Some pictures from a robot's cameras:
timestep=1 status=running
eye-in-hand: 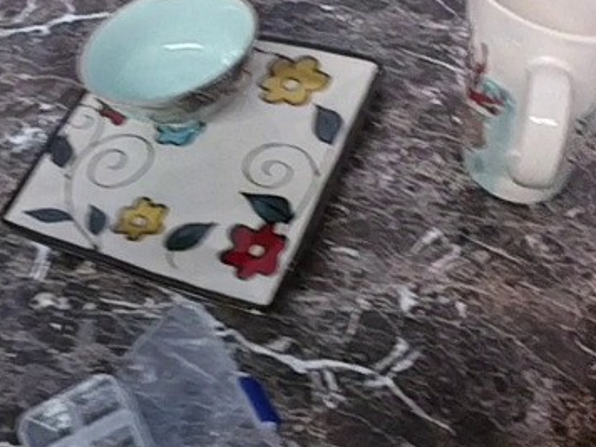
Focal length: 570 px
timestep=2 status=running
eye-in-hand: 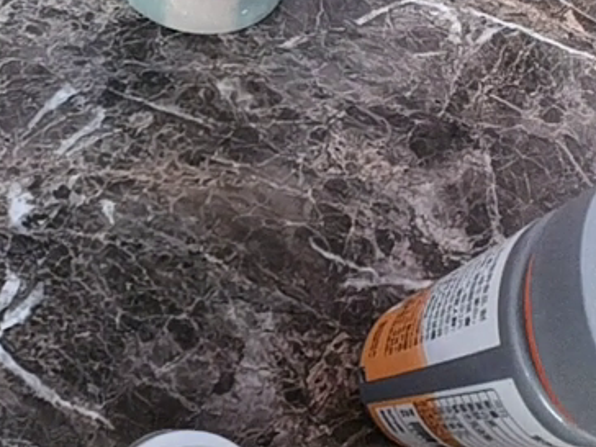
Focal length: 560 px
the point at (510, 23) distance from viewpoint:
10.4 inches.
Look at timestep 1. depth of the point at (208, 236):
13.4 inches.
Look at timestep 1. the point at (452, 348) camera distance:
11.7 inches.
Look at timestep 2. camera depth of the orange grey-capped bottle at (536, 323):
3.8 inches.
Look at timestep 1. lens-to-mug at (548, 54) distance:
9.3 inches.
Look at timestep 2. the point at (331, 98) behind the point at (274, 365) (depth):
1.7 inches.
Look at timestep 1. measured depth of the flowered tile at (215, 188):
14.2 inches.
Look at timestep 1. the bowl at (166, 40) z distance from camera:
15.4 inches.
